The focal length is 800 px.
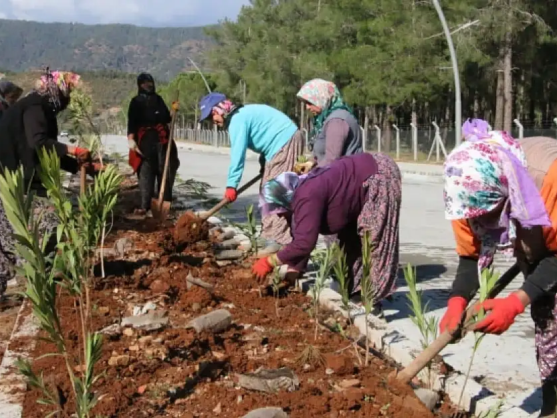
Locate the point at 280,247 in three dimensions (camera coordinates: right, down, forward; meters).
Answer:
(0.02, 0.35, 7.25)

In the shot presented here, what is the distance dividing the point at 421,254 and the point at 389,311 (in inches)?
116

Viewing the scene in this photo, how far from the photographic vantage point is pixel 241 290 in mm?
5696

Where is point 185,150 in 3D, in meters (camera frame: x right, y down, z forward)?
(-5.95, -3.77, 50.92)

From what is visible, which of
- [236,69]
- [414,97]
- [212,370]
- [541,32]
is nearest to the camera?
[212,370]

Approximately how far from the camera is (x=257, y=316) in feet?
16.2

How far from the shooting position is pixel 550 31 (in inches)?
1153

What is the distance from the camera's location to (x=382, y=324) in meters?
4.74

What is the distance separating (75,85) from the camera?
6.08 m

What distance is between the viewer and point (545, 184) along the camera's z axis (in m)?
2.89

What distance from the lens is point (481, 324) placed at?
295cm

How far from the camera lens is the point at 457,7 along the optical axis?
92.2 feet

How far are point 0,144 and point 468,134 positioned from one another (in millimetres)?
3747

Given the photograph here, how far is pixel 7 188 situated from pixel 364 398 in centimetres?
173

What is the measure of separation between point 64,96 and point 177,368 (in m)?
2.71

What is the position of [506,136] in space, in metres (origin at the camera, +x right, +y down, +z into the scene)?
(0.85, -0.27, 2.99)

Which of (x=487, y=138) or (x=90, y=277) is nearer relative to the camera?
(x=487, y=138)

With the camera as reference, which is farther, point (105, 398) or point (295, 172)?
point (295, 172)

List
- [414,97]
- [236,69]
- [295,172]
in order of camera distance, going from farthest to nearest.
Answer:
1. [236,69]
2. [414,97]
3. [295,172]

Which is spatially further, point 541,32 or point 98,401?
point 541,32

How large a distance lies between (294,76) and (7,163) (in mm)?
41263

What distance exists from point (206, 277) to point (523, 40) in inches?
1017

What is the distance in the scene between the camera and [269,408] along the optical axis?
3125 millimetres
